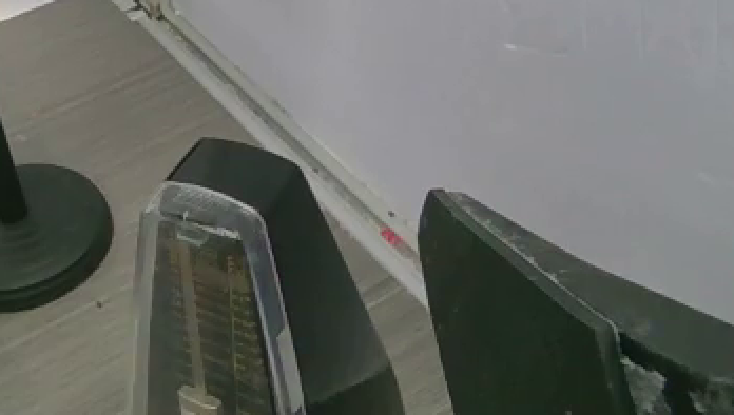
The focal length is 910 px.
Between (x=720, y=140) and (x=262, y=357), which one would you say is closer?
(x=262, y=357)

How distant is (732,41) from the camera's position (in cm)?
33.7

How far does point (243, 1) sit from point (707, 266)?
36.0cm

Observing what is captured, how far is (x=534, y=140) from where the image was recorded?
1.462 feet

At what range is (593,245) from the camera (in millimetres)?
445

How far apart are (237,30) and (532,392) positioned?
0.58 metres

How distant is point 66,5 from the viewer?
2.343 feet

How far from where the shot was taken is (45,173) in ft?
1.77

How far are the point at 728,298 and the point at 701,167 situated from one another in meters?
0.06

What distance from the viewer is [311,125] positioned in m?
0.62

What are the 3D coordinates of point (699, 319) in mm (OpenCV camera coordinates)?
(33, 11, 103)

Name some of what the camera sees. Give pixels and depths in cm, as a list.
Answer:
- black metronome (254,405): 29.2 cm

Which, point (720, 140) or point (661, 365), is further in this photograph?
point (720, 140)

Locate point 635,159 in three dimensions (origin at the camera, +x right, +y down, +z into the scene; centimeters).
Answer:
(10.6, -2.1, 40.0)

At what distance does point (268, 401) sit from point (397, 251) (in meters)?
0.26

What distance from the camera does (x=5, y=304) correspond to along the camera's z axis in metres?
0.48

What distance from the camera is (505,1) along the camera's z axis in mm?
418

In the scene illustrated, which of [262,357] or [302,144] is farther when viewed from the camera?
[302,144]
